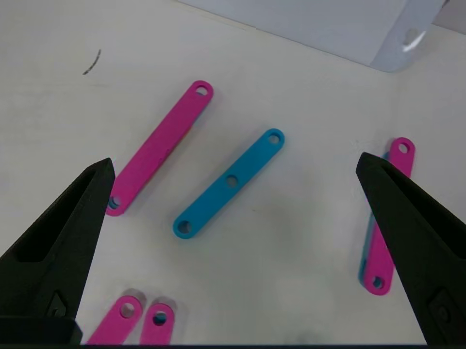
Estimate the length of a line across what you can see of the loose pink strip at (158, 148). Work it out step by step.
Actual size ~ 2.1 cm
Edges: (146, 139), (167, 156)
Size in the image = sqrt((167 - 146)**2 + (156 - 139)**2) = 27 px
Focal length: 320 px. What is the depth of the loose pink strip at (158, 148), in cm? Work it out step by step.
Depth = focal length * actual size / size in the image = 320 * 2.1 / 27 = 24.9 cm
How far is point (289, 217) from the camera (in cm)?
24.9
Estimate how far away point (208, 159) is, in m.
0.254
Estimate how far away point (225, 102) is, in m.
0.269
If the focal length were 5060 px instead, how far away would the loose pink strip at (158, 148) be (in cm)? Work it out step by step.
Depth = focal length * actual size / size in the image = 5060 * 2.1 / 27 = 393.6 cm
